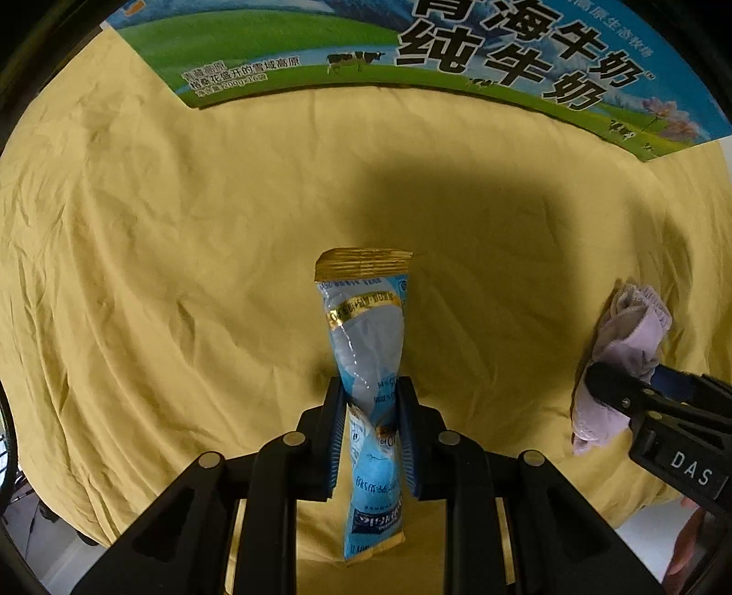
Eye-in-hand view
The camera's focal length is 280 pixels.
What's the z-distance of the wrinkled yellow cloth at pixel column 182, row 256 from the camera?
Answer:
11.9 centimetres.
Find the distance between the spot at column 557, row 357 and the camera.
Answer:
11.4 centimetres.
depth check: the spot at column 307, row 421 vs the spot at column 266, row 224, which is farther
Answer:
The spot at column 266, row 224.
distance camera the spot at column 165, row 165
Answer:
11.4 centimetres.
Give the depth of the spot at column 318, row 139 relative to the camera.
Answer:
11.0 centimetres.
Give me the range from the camera to the spot at column 435, row 316.
Answer:
11.5 centimetres.
